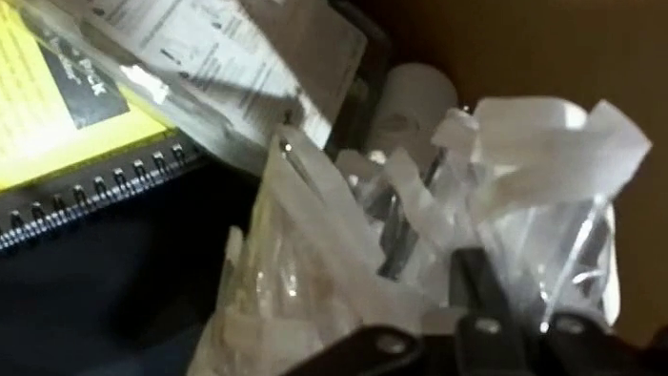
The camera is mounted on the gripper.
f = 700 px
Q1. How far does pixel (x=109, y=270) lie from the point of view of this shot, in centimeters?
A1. About 30.7 centimeters.

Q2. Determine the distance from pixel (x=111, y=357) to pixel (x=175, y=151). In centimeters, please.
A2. It's about 9.7 centimeters.

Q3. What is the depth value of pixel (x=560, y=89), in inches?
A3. That's 9.4 inches.

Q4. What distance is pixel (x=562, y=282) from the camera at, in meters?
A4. Roughly 0.157 meters.

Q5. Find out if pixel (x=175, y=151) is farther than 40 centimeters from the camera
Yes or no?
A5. No.

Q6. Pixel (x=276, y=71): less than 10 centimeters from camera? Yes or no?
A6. No.

